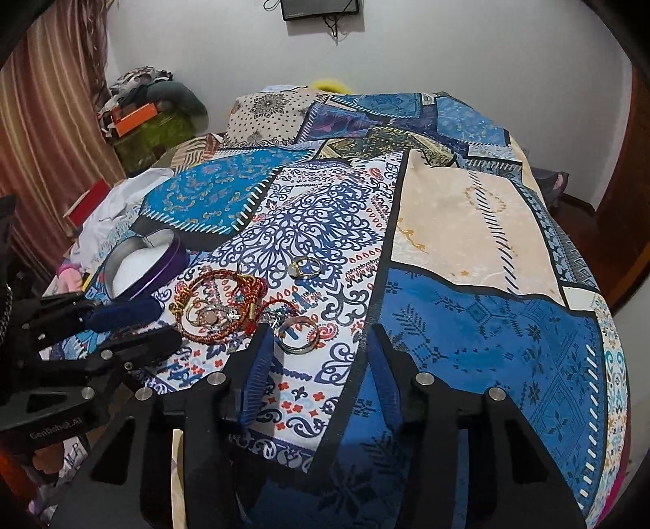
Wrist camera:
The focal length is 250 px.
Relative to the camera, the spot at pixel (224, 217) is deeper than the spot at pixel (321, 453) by 8.1 inches.
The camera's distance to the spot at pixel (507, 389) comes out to 3.4 inches.
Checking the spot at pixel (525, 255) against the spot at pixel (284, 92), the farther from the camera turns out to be the spot at pixel (284, 92).
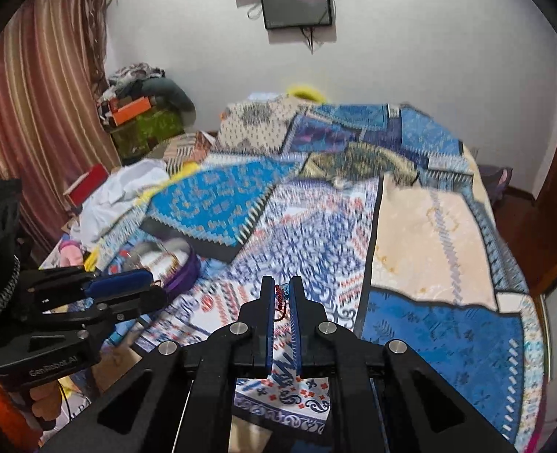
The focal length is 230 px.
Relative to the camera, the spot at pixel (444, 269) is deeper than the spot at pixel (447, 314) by 1.6 inches.
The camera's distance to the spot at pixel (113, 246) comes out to 14.3 inches.
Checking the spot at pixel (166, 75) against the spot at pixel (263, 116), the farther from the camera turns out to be the spot at pixel (166, 75).
